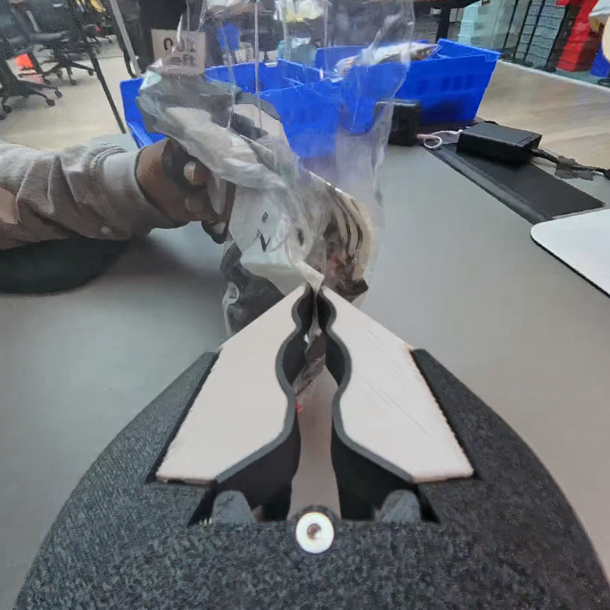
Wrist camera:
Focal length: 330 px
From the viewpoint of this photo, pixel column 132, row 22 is 166.2 centimeters away.
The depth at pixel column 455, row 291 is 30.1 centimeters.
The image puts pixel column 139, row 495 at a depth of 6.0 centimeters.
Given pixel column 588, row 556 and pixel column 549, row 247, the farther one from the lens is pixel column 549, row 247.
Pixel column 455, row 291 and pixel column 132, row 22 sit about 211.8 centimeters from each other.
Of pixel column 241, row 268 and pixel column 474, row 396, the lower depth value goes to pixel column 474, row 396.
